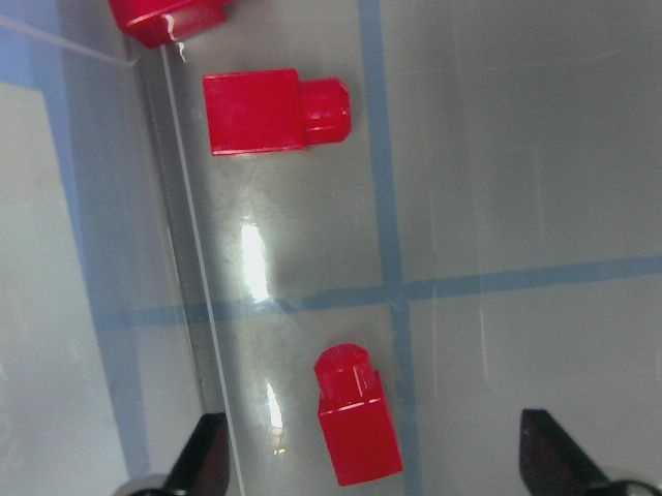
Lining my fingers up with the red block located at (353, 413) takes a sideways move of 0.4cm left.
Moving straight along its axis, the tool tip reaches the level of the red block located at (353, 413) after 4.6cm.
